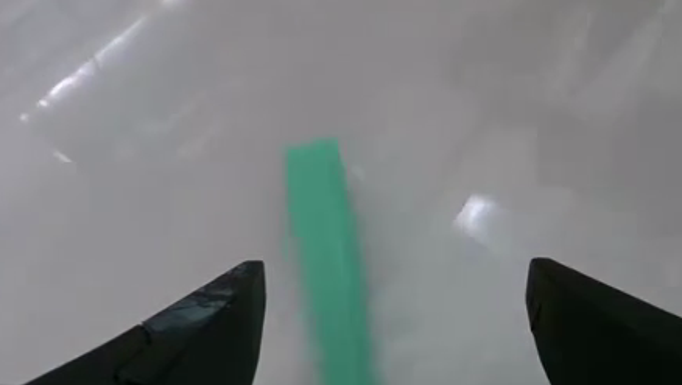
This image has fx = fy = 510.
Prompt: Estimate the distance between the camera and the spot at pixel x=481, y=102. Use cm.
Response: Roughly 17.6 centimeters

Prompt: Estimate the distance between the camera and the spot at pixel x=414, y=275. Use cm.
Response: Roughly 14.1 centimeters

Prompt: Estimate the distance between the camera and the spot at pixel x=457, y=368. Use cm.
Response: Roughly 12.5 centimeters

